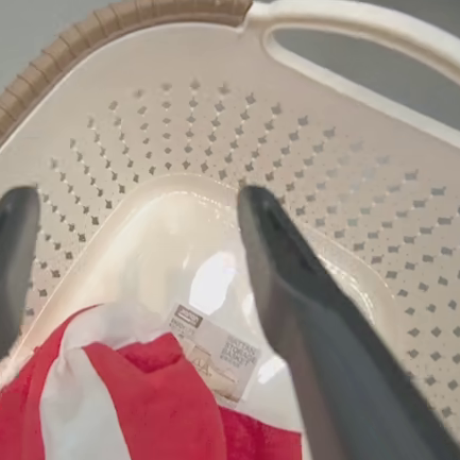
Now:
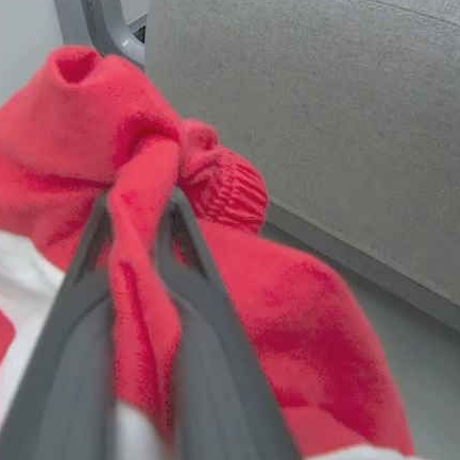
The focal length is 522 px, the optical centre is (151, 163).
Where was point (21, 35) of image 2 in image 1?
out of view
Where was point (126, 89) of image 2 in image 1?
moved
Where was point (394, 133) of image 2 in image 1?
out of view
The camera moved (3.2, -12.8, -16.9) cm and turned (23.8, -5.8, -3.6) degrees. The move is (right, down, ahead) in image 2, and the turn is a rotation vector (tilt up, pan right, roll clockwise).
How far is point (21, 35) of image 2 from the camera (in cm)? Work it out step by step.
In image 1: out of view, so can't triangulate
Depth ≈ 67.3 cm
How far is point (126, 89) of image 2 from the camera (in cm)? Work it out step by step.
In image 1: it moved, so can't triangulate
Depth ≈ 10.3 cm
